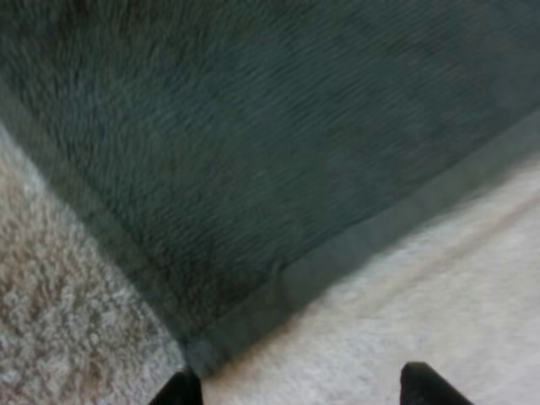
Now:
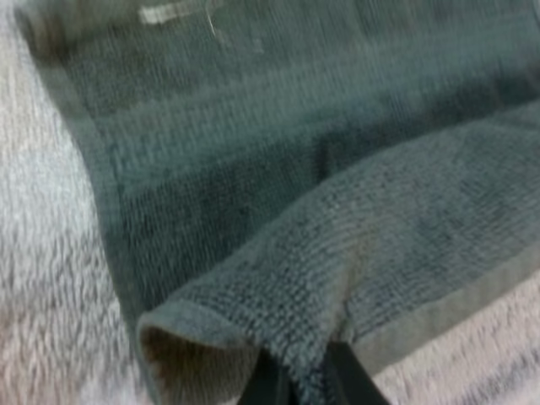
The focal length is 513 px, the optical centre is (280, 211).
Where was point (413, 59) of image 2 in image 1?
out of view
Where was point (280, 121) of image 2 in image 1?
out of view
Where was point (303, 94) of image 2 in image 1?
out of view
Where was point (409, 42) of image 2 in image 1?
out of view
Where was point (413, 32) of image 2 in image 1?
out of view
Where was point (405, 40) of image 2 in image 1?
out of view
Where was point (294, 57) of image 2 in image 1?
out of view
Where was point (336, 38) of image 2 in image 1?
out of view
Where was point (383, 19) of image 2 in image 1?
out of view
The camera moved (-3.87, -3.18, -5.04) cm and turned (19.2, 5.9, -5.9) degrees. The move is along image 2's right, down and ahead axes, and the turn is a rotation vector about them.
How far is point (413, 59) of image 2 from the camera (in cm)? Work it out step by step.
In image 1: out of view, so can't triangulate
Depth ≈ 25.1 cm
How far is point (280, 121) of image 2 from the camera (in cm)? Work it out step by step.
In image 1: out of view, so can't triangulate
Depth ≈ 20.0 cm
